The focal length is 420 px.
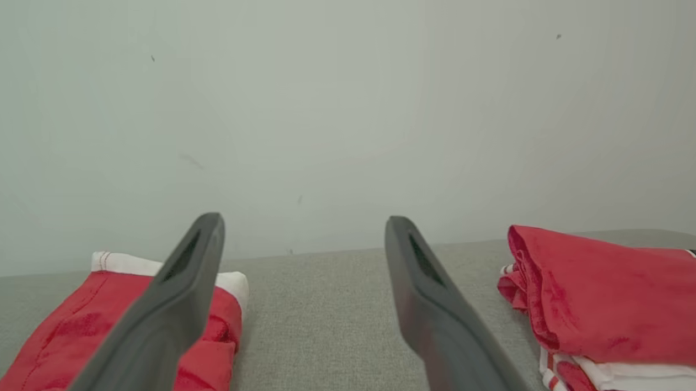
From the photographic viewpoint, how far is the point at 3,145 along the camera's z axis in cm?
63.0

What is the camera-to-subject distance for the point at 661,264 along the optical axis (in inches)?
12.09

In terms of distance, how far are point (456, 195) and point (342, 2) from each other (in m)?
0.32

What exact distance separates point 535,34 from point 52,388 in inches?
25.13

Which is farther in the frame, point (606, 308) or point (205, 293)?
point (606, 308)

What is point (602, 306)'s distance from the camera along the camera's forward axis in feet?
0.92

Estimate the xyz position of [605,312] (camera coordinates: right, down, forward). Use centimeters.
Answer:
(16.3, 7.5, 27.5)

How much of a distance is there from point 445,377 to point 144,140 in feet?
2.16

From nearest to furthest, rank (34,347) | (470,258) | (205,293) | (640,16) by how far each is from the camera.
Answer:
(205,293) → (34,347) → (470,258) → (640,16)

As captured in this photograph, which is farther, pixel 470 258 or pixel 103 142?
pixel 103 142

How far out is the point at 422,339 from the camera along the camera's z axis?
0.08m

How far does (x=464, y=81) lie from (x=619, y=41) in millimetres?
202

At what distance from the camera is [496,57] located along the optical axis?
58.0cm

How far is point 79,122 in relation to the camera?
2.026 feet

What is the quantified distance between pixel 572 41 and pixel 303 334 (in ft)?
1.71

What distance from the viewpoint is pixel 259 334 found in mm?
328

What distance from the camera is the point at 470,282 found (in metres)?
0.37

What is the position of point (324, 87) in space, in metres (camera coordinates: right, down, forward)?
(-0.036, -0.155, 0.597)

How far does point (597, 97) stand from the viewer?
595mm

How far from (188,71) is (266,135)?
147 millimetres

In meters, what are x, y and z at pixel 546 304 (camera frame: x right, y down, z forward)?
(0.130, 0.072, 0.282)

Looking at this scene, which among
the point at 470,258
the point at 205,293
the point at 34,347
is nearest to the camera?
the point at 205,293
